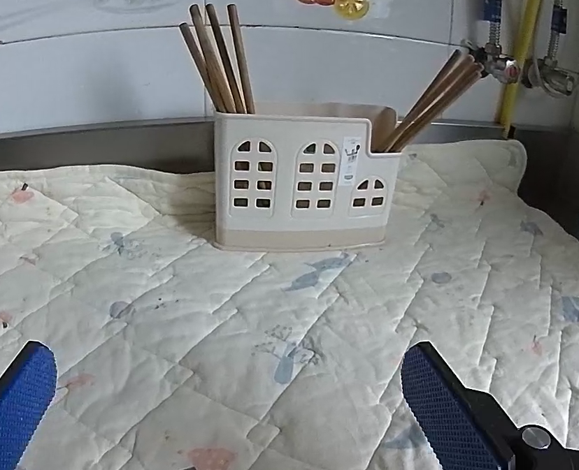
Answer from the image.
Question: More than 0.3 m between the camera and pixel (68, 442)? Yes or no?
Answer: no

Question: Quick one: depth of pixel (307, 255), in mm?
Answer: Maybe 443 mm.

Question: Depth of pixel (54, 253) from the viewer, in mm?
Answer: Somewhere near 398 mm.

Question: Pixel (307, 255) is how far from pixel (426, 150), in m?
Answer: It's about 0.235 m.

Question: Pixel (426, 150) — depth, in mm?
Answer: Depth: 547 mm.

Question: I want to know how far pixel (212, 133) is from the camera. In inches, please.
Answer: It's roughly 18.6 in from the lens.

